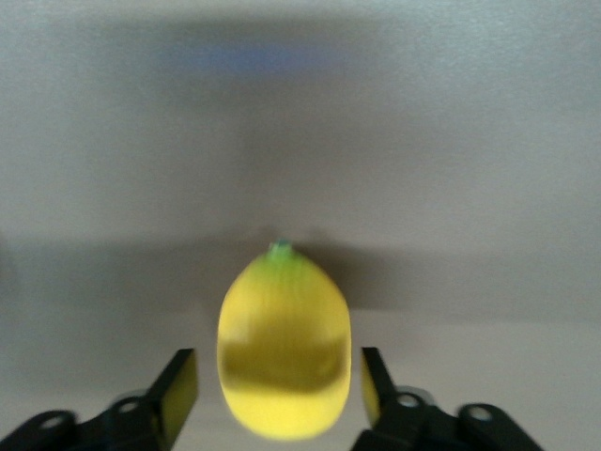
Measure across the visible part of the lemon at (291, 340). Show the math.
Actual size: about 6.2 cm
Opposite edges: (217, 340), (350, 340)
Size in the image = 350 - 217 = 133 px
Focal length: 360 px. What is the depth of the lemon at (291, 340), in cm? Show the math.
Depth = focal length * actual size / size in the image = 360 * 6.2 / 133 = 16.8 cm
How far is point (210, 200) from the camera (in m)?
0.188
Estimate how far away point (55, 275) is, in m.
0.222
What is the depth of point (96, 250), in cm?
21.0
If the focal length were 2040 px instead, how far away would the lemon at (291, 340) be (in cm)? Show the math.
Depth = focal length * actual size / size in the image = 2040 * 6.2 / 133 = 95.1 cm
